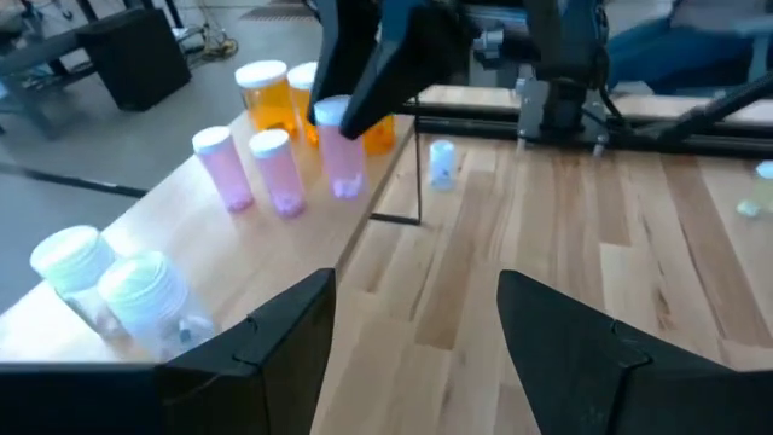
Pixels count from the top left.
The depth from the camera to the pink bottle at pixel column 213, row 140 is 27.1cm.
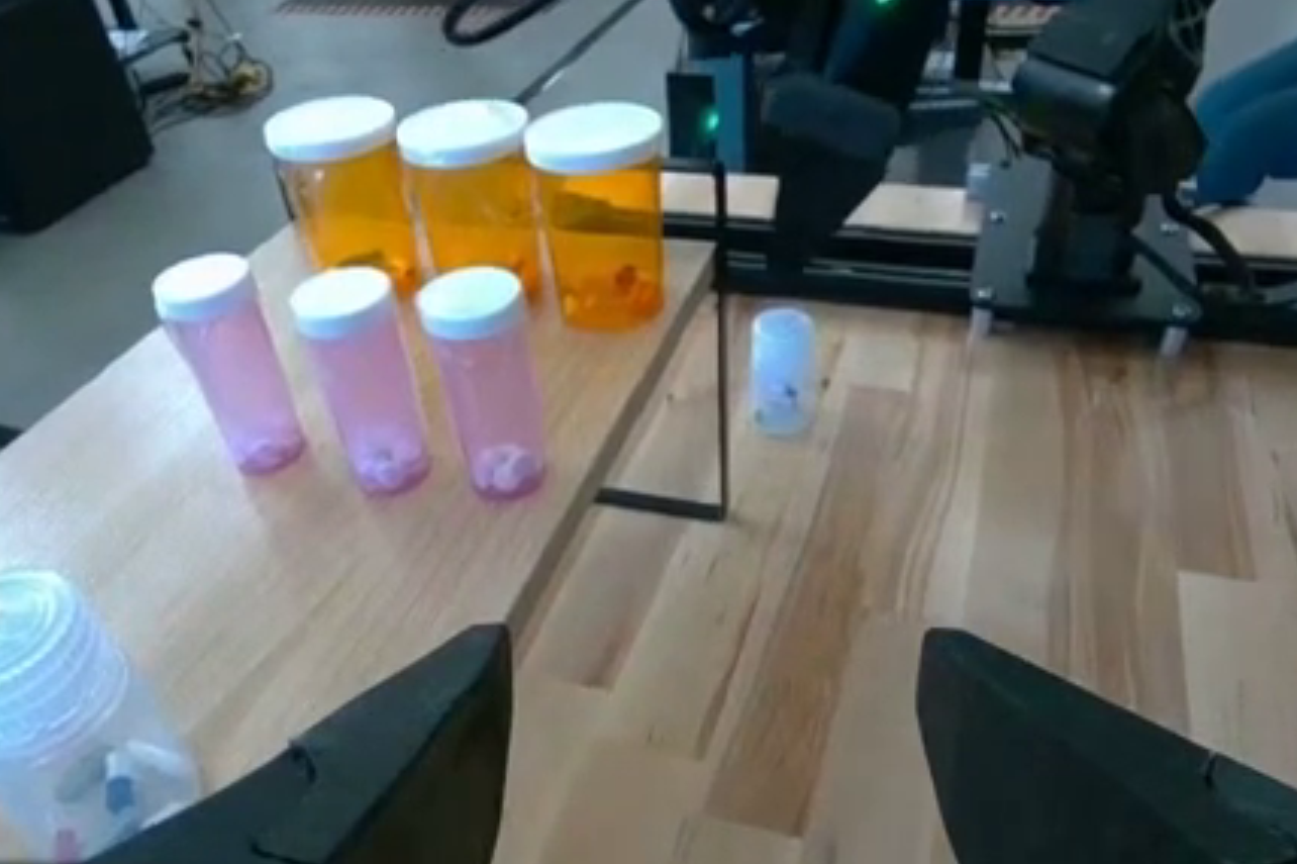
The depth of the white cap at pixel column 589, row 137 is 31.6cm.
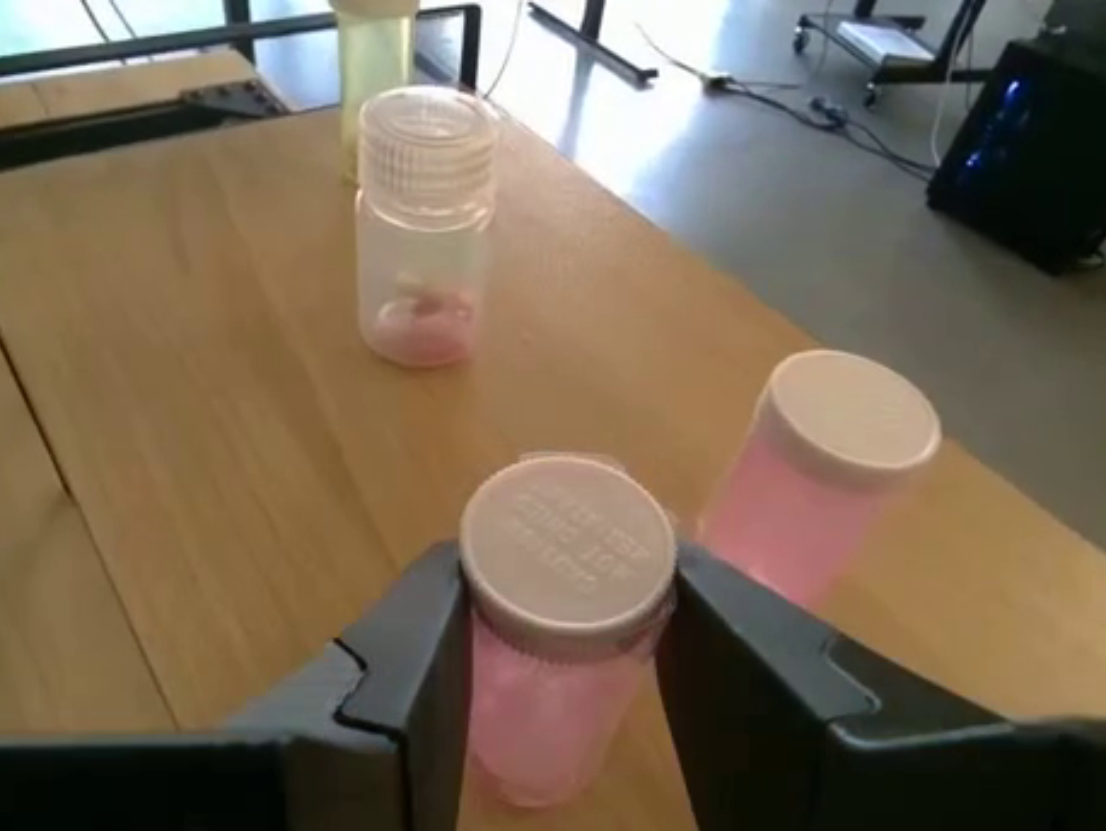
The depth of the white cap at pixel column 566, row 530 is 9.3cm.
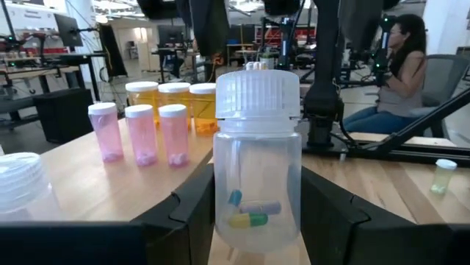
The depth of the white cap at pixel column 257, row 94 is 8.8cm.
